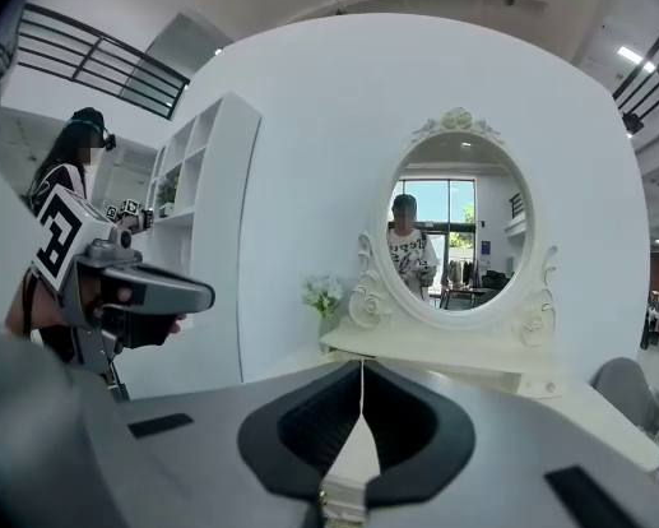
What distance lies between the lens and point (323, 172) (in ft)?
2.303

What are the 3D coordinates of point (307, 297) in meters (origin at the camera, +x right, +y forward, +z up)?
(-0.064, 0.559, -0.098)

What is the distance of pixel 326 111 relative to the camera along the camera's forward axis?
68.4 centimetres

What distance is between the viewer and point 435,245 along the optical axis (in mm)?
546

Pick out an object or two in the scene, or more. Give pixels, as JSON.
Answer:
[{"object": "mirror", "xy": [456, 221]}]

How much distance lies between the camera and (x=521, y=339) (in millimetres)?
378

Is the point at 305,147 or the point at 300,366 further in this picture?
the point at 305,147

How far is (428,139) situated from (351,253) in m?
0.459

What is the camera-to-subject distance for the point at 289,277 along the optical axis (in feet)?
2.609

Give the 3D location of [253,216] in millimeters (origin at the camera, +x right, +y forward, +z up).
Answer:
(-365, 887, 223)

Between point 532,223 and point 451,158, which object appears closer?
point 532,223

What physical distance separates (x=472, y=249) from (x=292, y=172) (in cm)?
74.0

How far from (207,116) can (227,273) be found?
0.829 metres

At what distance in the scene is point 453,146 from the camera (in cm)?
48.4

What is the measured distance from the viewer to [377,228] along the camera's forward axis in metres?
0.569

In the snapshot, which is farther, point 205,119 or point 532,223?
point 205,119

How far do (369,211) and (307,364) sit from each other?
0.535 meters

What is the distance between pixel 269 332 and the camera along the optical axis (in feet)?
2.859
